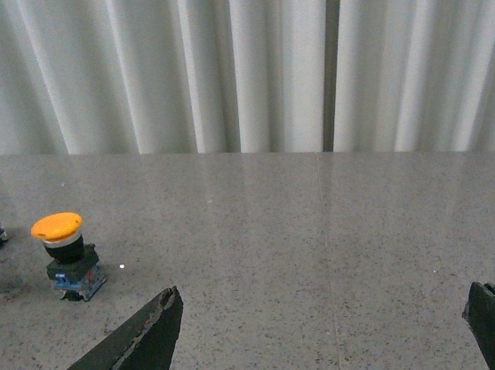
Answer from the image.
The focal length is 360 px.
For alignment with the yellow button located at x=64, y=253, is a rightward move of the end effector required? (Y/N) N.
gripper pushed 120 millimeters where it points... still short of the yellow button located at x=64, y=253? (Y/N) Y.
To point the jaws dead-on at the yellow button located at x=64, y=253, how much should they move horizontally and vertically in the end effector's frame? 199 millimeters to the left, 110 millimeters down.
